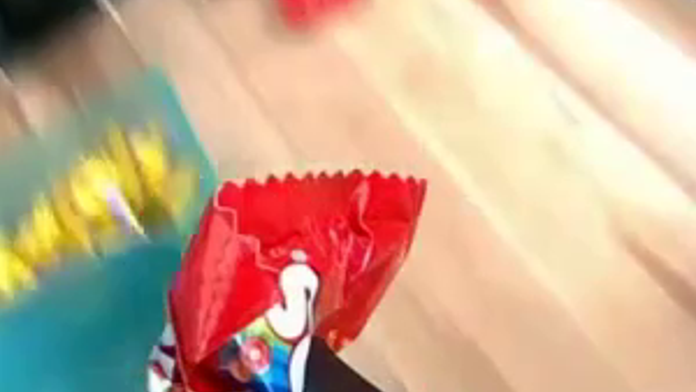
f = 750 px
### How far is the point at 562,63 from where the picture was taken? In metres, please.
0.491 metres.

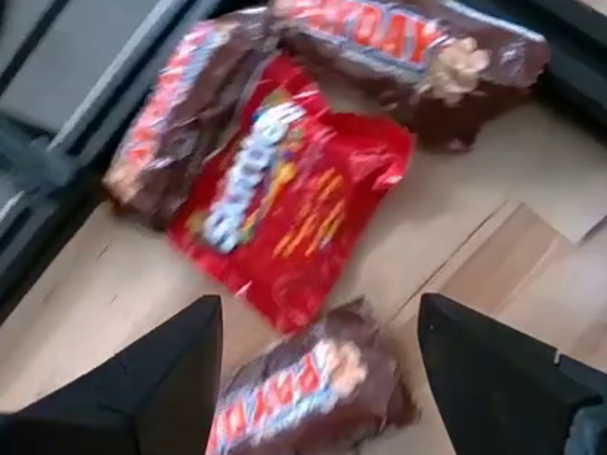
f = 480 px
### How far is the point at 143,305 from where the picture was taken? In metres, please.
0.190 metres.

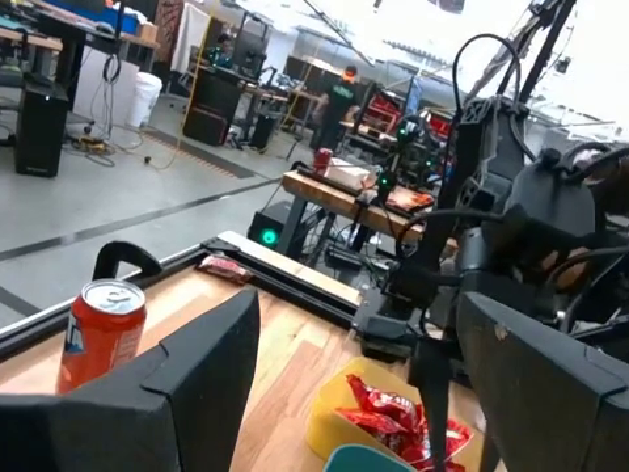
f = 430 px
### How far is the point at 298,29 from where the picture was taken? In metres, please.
5.285 metres.

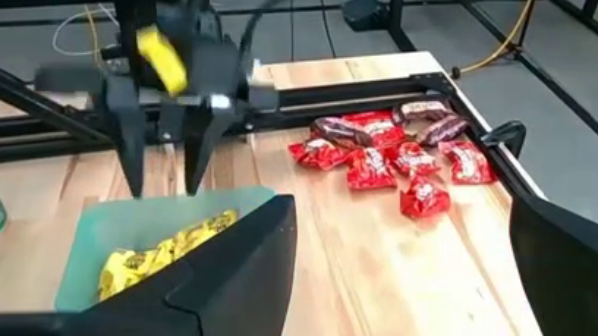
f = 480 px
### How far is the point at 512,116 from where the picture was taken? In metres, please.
2.121 metres.

